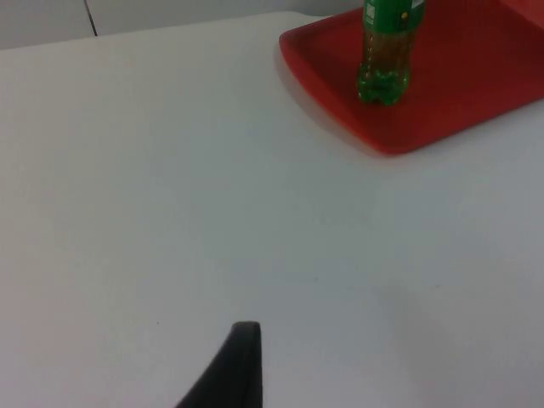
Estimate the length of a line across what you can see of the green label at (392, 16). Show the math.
True size ≈ 5.8 cm
Endpoints: (363, 16), (422, 16)
Size in pixels = 422 − 363 = 59 px
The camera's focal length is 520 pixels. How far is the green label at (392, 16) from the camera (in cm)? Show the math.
Depth = focal length × true size ÷ size in pixels = 520 × 5.8 ÷ 59 = 51.1 cm
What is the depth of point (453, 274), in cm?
46.5
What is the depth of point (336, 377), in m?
0.408
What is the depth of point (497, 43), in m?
0.682
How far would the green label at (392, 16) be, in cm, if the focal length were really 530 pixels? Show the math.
Depth = focal length × true size ÷ size in pixels = 530 × 5.8 ÷ 59 = 52.1 cm
